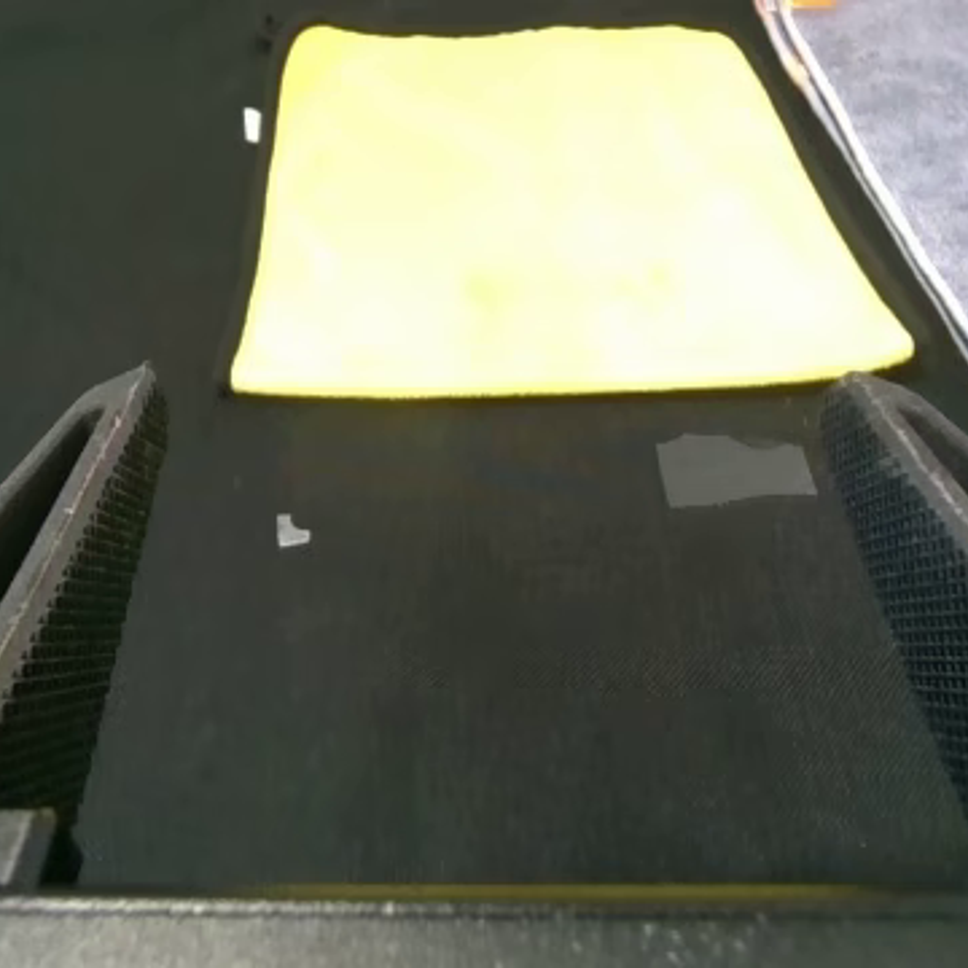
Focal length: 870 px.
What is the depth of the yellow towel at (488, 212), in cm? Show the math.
True size ≈ 28.1 cm
Opposite edges: (264, 212), (824, 212)
Size in pixels = 824 - 264 = 560 px
Distance = focal length * true size / size in pixels = 870 * 28.1 / 560 = 43.7 cm
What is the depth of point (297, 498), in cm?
33.8
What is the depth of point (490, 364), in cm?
37.4
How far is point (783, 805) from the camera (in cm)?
26.5
